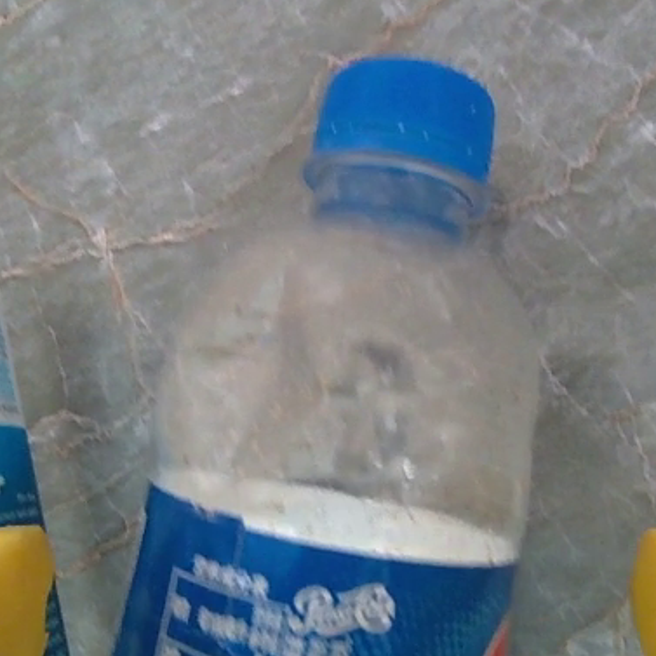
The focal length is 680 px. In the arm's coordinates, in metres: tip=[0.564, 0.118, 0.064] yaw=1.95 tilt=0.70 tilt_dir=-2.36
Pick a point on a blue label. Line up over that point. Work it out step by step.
Blue label: pixel (251, 629)
Where the gripper would land: (343, 561)
Gap right in the picture ~ -0.006 m
Gap up in the picture ~ -0.004 m
Picture right, in the arm's axes = (cos(yaw), sin(yaw)) = (cos(1.95), sin(1.95)) = (-0.370, 0.929)
Picture up, in the arm's axes = (-sin(yaw), cos(yaw)) = (-0.929, -0.370)
Move = gap right * picture right + gap up * picture up = -0.006 * (-0.370, 0.929) + (-0.004) * (-0.929, -0.370) = (0.006, -0.004) m
New position = tip + move = (0.564, 0.118) + (0.006, -0.004) = (0.570, 0.114) m
Distance to move = sqrt(0.006**2 + (-0.004)**2) = 0.007 m
Lined up before the move (within 0.02 m)? 0.007 < 0.02, so yes
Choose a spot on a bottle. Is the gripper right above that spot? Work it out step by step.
Bottle: pixel (336, 510)
Where the gripper would land: (343, 561)
Gap right in the picture ~ 0.004 m
Gap up in the picture ~ 0.009 m
Picture right, in the arm's axes = (cos(yaw), sin(yaw)) = (cos(1.95), sin(1.95)) = (-0.370, 0.929)
Picture up, in the arm's axes = (-sin(yaw), cos(yaw)) = (-0.929, -0.370)
Move = gap right * picture right + gap up * picture up = 0.004 * (-0.370, 0.929) + 0.009 * (-0.929, -0.370) = (-0.010, 0.000) m
New position = tip + move = (0.564, 0.118) + (-0.010, 0.000) = (0.554, 0.118) m
Distance to move = sqrt((-0.010)**2 + 0.000**2) = 0.010 m
Lined up (within 0.02 m)? 0.010 < 0.02, so yes
